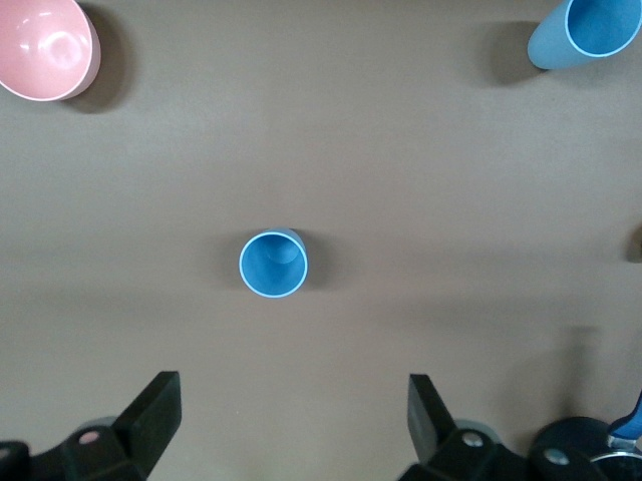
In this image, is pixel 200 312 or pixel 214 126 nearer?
pixel 214 126

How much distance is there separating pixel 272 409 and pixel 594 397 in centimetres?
49.2

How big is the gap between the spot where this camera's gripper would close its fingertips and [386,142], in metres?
0.416

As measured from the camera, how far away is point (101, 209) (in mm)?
545

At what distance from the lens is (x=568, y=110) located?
50.8 cm

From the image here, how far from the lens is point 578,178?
0.524 metres

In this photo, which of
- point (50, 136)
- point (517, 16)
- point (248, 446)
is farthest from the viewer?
point (248, 446)

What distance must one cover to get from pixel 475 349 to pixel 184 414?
1.508ft

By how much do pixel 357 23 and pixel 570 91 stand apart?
292mm

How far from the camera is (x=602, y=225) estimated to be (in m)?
0.536

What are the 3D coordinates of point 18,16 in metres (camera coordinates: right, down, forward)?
(-0.387, -0.287, 0.491)

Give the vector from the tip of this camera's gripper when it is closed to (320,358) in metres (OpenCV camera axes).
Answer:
(0.006, 0.114, 0.417)

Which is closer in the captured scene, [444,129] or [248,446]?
[444,129]

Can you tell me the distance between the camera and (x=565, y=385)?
58.3 centimetres

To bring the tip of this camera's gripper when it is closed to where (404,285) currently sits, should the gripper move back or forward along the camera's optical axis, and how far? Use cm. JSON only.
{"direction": "forward", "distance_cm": 39.3}

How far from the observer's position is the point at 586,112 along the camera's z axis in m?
0.508

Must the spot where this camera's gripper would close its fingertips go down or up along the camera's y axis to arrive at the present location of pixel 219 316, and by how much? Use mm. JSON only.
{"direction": "down", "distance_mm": 50}

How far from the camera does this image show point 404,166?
0.526m

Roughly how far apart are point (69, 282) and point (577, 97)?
75.2 centimetres

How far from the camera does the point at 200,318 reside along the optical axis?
573 millimetres

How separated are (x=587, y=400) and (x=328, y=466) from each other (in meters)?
0.413

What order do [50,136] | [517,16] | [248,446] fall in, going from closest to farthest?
[517,16]
[50,136]
[248,446]

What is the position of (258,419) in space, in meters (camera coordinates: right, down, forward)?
(-0.102, 0.277, 0.603)

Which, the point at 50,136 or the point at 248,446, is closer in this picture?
the point at 50,136

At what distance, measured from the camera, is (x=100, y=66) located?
509 mm

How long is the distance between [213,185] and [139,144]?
11.3cm

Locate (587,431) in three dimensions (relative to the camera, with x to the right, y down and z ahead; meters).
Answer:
(0.384, 0.276, 0.560)
